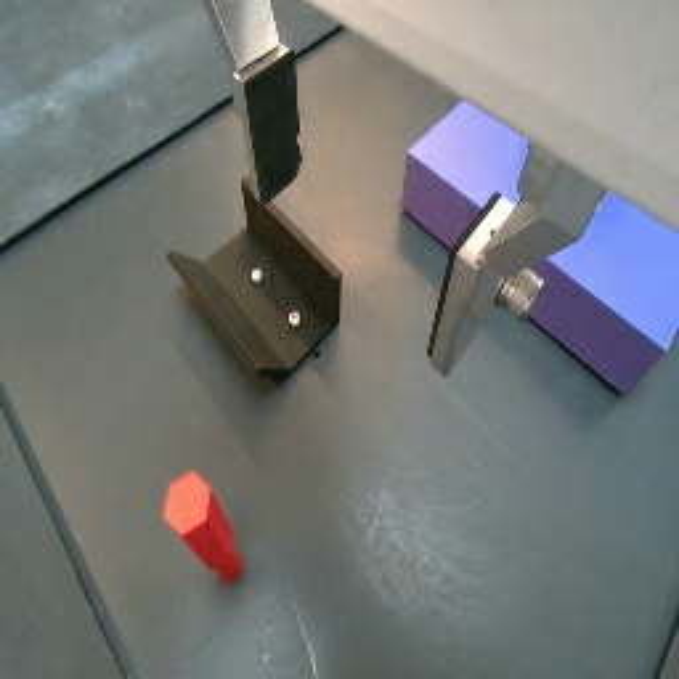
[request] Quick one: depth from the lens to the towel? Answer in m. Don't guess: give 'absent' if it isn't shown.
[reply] absent
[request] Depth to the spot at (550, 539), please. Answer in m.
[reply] 0.280
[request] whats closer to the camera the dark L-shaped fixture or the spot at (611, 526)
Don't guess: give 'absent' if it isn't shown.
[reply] spot at (611, 526)
